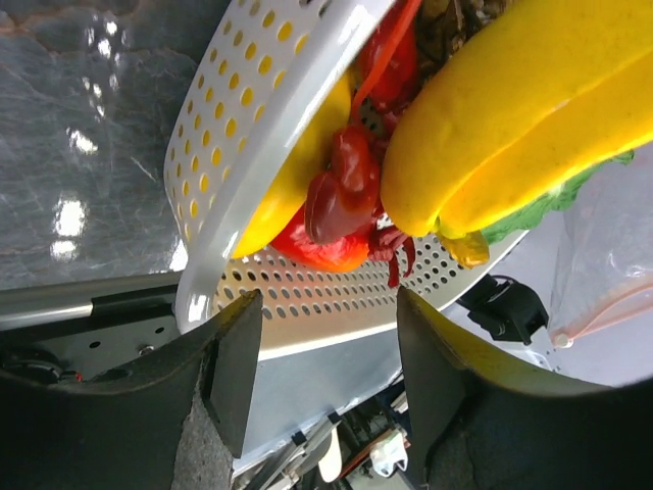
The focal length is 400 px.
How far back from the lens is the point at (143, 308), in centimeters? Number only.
25.4

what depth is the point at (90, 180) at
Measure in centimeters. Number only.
17.4

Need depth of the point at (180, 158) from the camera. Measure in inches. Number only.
6.3

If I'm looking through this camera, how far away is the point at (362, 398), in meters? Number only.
1.046

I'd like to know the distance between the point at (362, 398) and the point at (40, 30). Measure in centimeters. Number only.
104.5

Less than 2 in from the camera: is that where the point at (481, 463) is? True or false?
False

